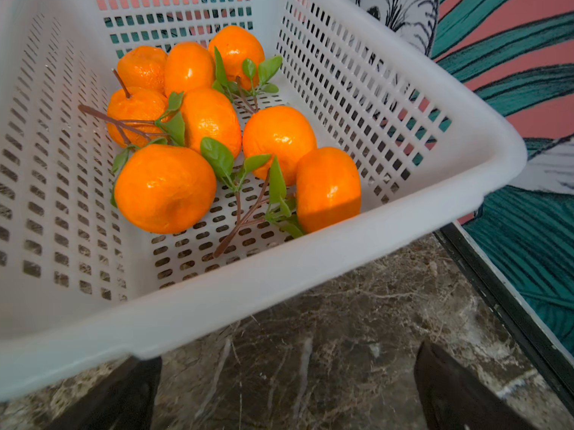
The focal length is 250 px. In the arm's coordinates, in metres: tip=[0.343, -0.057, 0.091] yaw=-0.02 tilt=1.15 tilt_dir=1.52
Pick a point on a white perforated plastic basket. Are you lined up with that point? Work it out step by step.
White perforated plastic basket: pixel (320, 259)
Going straight down, the gripper lands at: (278, 385)
Gap right in the image ≈ 0.010 m
Gap up in the image ≈ 0.026 m
Image right, in the arm's axes = (cos(yaw), sin(yaw)) = (cos(-0.02), sin(-0.02)) = (1.000, -0.020)
Image up, in the arm's axes = (-sin(yaw), cos(yaw)) = (0.020, 1.000)
Move = gap right × image right + gap up × image up = 0.010 × (1.000, -0.020) + 0.026 × (0.020, 1.000) = (0.011, 0.026) m
Target = tip + move = (0.343, -0.057) + (0.011, 0.026) = (0.354, -0.031) m
Length of the move = √(0.011² + 0.026²) = 0.028 m
Lined up (within 0.02 m)? 0.028 ≥ 0.02, so no
